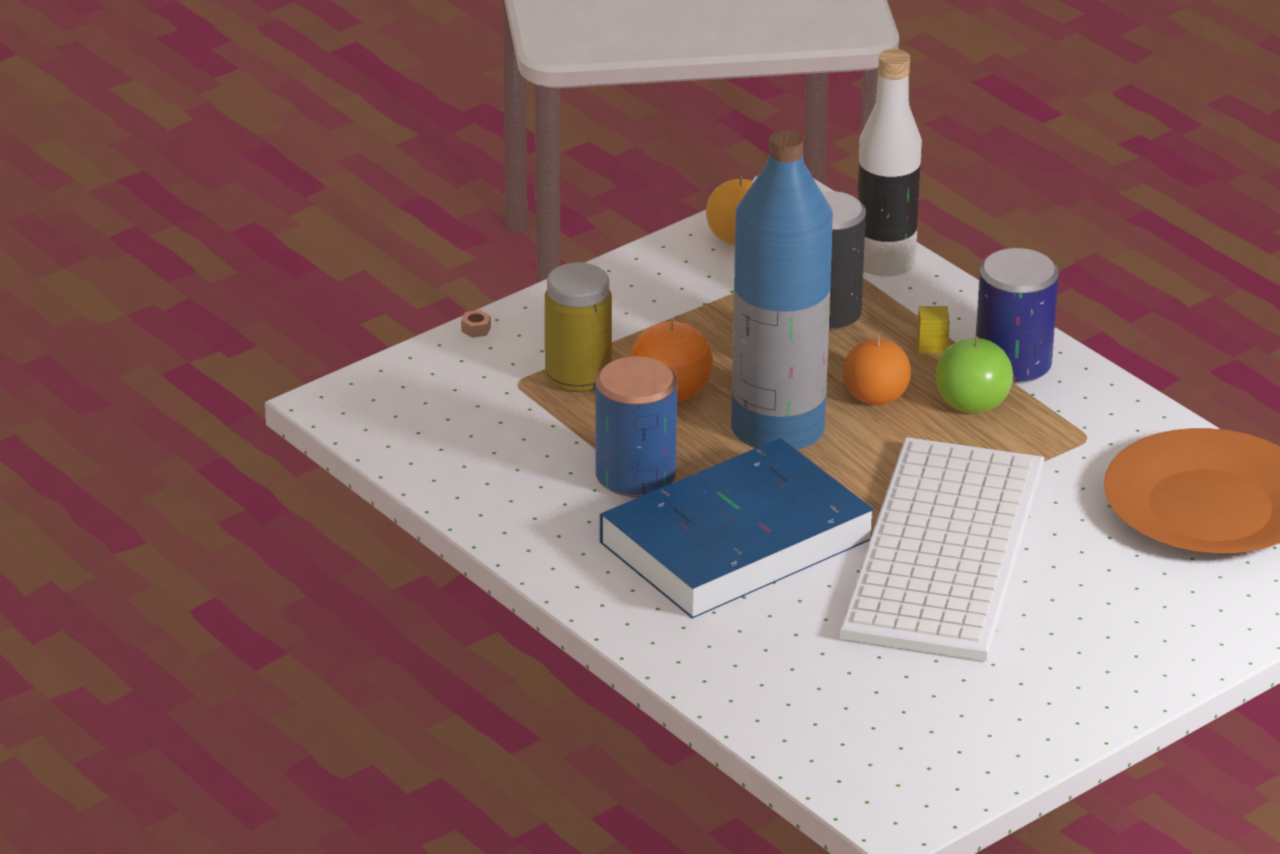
Depth comparison between the surface at (1126, 352) and the bottle at (890, 172): which is farther?

surface at (1126, 352)

Could you tell me how far apart the block at (933, 329) and the surface at (512, 433) really are in m? A rough figure will do. Just the number.

0.4

Give the depth of the block at (933, 329) relative to the camera. Measure in m. A rough figure will do. Just the number.

4.2

Can you tell how far the jar at (577, 326) is from the camera in m? A rough figure will do. Just the number.

4.1

Tell me the distance from the camera to the surface at (479, 332). Measure in m. A rough figure will do. Just the number.

4.2

The bottle at (890, 172) to the jar at (577, 326), how far in m? A rough figure will do. Just the number.

0.4

